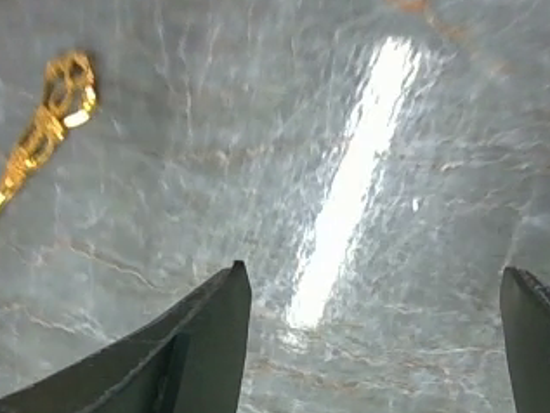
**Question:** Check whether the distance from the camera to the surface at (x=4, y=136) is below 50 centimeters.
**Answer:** yes

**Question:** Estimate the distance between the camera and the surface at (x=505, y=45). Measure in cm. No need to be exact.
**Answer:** ~21 centimeters

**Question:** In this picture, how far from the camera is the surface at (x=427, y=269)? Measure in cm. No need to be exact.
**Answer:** ~23 centimeters

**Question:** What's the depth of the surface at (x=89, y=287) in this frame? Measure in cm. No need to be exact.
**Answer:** ~30 centimeters

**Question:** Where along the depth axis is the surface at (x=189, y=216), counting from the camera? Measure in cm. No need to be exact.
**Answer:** ~27 centimeters

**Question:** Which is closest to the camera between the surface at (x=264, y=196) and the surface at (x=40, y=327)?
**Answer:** the surface at (x=264, y=196)

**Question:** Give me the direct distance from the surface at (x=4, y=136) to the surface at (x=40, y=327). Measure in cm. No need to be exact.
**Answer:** ~8 centimeters

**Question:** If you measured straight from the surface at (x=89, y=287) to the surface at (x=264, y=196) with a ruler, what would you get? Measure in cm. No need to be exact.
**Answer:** ~9 centimeters

